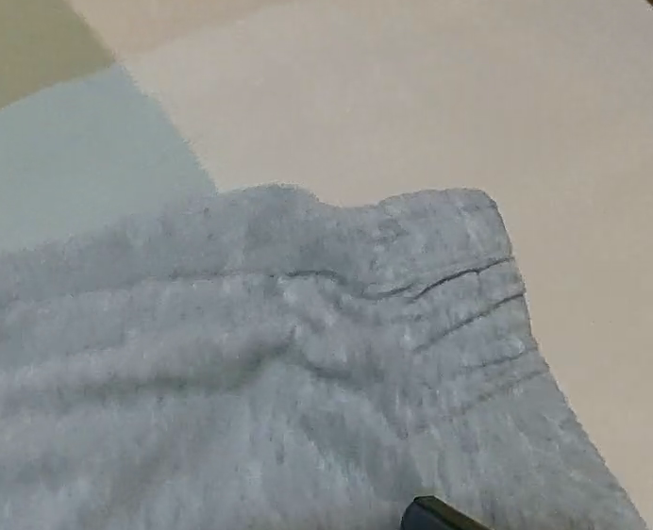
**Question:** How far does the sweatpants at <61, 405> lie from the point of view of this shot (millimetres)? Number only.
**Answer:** 123

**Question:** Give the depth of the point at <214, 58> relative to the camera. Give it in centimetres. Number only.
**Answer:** 20.0

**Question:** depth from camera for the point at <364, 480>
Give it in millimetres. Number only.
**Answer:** 130

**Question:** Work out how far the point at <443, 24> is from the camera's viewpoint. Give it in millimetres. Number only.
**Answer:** 242

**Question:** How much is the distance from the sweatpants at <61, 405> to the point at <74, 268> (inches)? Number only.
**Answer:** 1.2

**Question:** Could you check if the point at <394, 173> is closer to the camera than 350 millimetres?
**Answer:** Yes.

